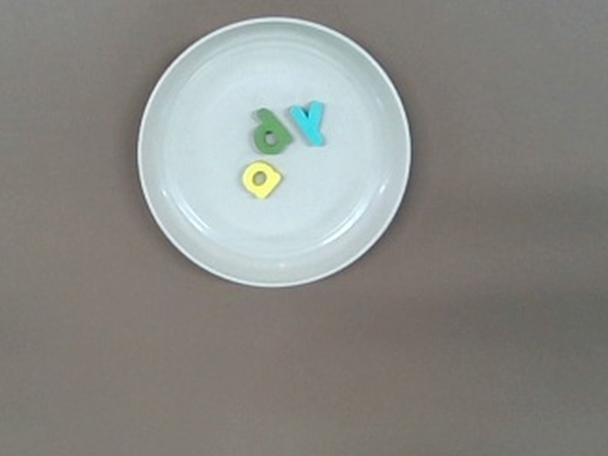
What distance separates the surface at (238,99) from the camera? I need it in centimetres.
53.1
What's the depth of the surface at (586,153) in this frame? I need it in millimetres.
561
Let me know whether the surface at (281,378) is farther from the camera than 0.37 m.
Yep
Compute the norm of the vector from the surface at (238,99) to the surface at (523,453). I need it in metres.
0.380
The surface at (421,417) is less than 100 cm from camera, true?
Yep
